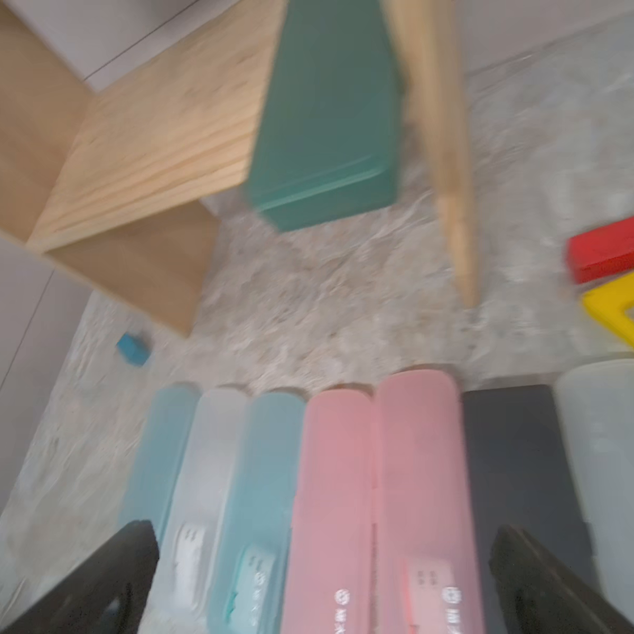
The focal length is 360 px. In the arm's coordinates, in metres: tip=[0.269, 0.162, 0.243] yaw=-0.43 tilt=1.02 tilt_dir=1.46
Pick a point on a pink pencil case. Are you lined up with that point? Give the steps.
Pink pencil case: at (430, 593)
Where the gripper would land if it went straight down: (458, 537)
Offset right in the image ≈ -0.025 m
Offset up in the image ≈ -0.034 m
Image right, in the arm's axes = (cos(yaw), sin(yaw)) = (cos(-0.43), sin(-0.43)) = (0.909, -0.417)
Image up, in the arm's axes = (-sin(yaw), cos(yaw)) = (0.417, 0.909)
Move = offset right × image right + offset up × image up = -0.025 × (0.909, -0.417) + (-0.034) × (0.417, 0.909) = (-0.037, -0.020) m
New position = tip + move = (0.269, 0.162) + (-0.037, -0.020) = (0.232, 0.142) m
Length of the move = √((-0.037)² + (-0.020)²) = 0.042 m
Lined up (within 0.02 m)? 0.042 ≥ 0.02, so no
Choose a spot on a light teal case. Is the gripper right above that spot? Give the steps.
Light teal case: at (247, 586)
Where the gripper would land if it went straight down: (458, 537)
Offset right in the image ≈ -0.196 m
Offset up in the image ≈ -0.038 m
Image right, in the arm's axes = (cos(yaw), sin(yaw)) = (cos(-0.43), sin(-0.43)) = (0.909, -0.417)
Image up, in the arm's axes = (-sin(yaw), cos(yaw)) = (0.417, 0.909)
Move = offset right × image right + offset up × image up = -0.196 × (0.909, -0.417) + (-0.038) × (0.417, 0.909) = (-0.194, 0.047) m
New position = tip + move = (0.269, 0.162) + (-0.194, 0.047) = (0.075, 0.209) m
Length of the move = √((-0.194)² + 0.047²) = 0.200 m
Lined up (within 0.02 m)? 0.200 ≥ 0.02, so no
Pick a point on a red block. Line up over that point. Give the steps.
Red block: at (624, 245)
Where the gripper would land if it went straight down: (458, 537)
Offset right in the image ≈ 0.159 m
Offset up in the image ≈ 0.191 m
Image right, in the arm's axes = (cos(yaw), sin(yaw)) = (cos(-0.43), sin(-0.43)) = (0.909, -0.417)
Image up, in the arm's axes = (-sin(yaw), cos(yaw)) = (0.417, 0.909)
Move = offset right × image right + offset up × image up = 0.159 × (0.909, -0.417) + 0.191 × (0.417, 0.909) = (0.224, 0.107) m
New position = tip + move = (0.269, 0.162) + (0.224, 0.107) = (0.493, 0.269) m
Length of the move = √(0.224² + 0.107²) = 0.248 m
Already lined up (within 0.02 m)? 0.248 ≥ 0.02, so no
